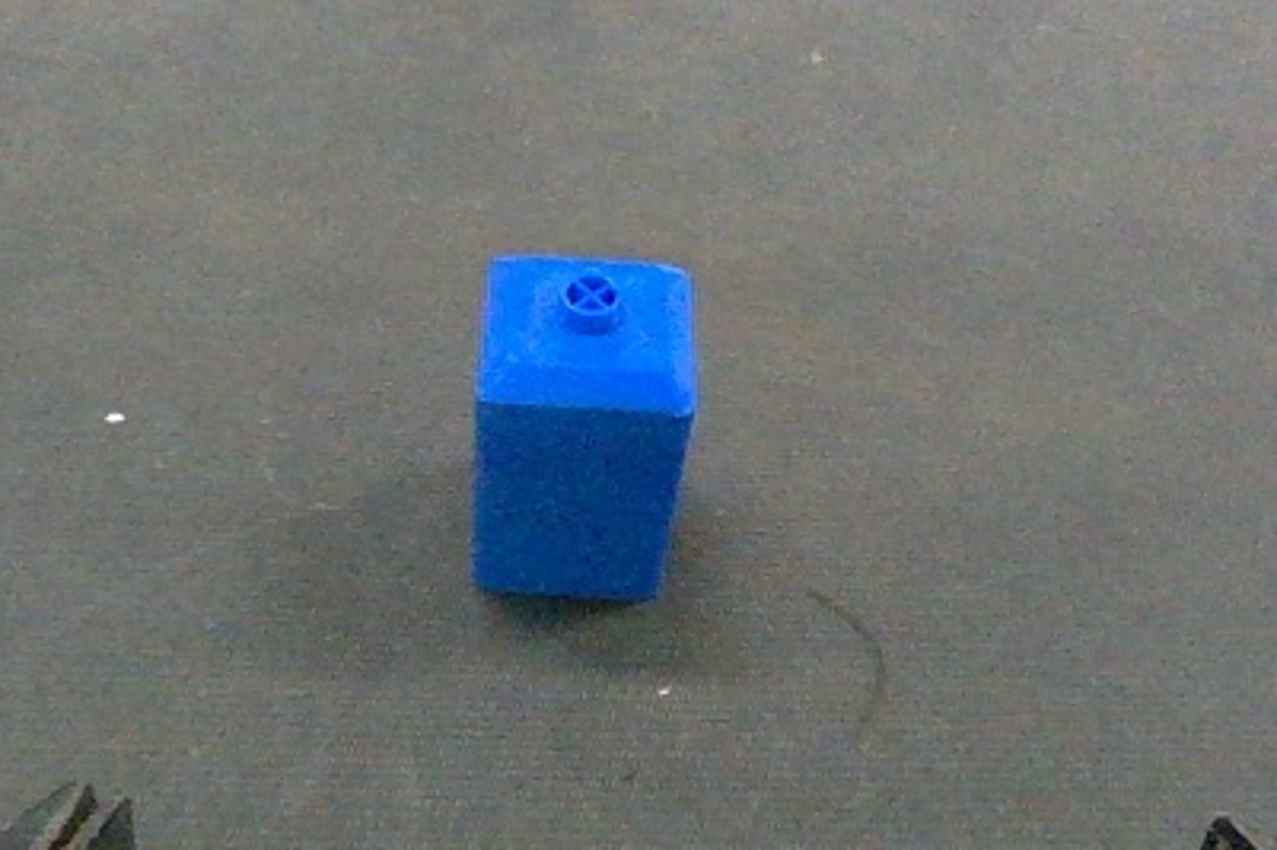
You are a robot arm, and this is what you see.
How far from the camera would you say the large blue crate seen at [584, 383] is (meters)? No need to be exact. I'd estimate 0.26 meters.
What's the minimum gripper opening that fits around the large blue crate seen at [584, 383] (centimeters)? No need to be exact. Best guess: 4 centimeters.
